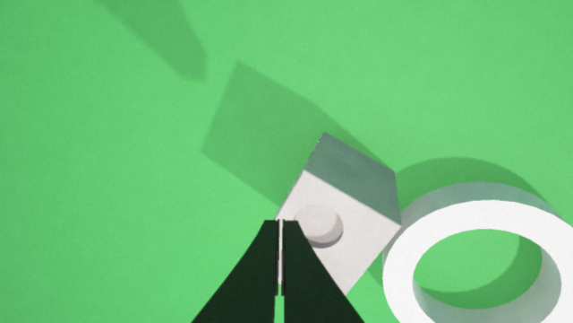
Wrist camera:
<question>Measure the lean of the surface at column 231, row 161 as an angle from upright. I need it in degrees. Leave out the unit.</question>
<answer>90</answer>
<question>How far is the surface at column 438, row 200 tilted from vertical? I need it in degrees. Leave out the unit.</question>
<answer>0</answer>
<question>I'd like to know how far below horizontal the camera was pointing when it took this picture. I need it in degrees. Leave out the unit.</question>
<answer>65</answer>
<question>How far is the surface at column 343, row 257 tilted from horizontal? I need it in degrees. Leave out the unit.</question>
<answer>0</answer>
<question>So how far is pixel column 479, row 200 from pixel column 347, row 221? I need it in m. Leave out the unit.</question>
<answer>0.077</answer>
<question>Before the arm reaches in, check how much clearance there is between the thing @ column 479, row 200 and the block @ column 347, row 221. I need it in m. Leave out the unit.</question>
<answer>0.018</answer>
